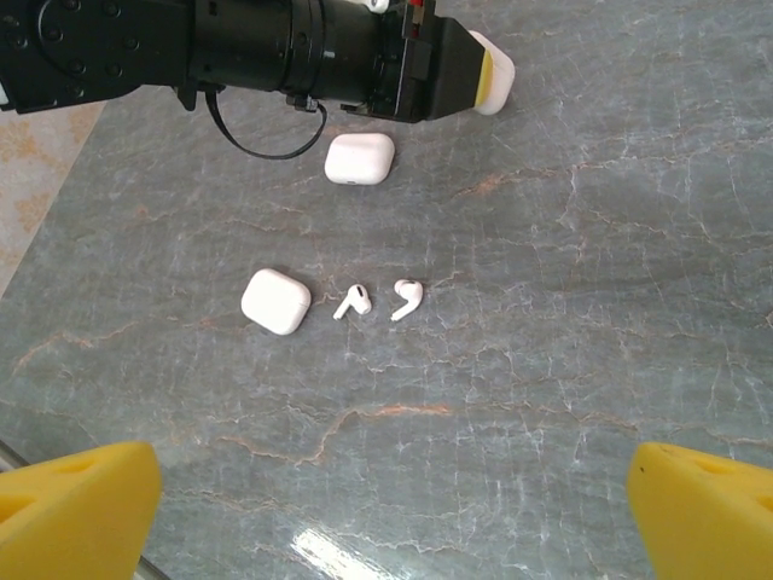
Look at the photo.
Projected onto the approach axis, the distance from the fingertips to the shut white case at (275, 301) comes to 263 millimeters.
The arm's lateral step to align the jaws with the shut white case at (275, 301) is 92 millimeters left.
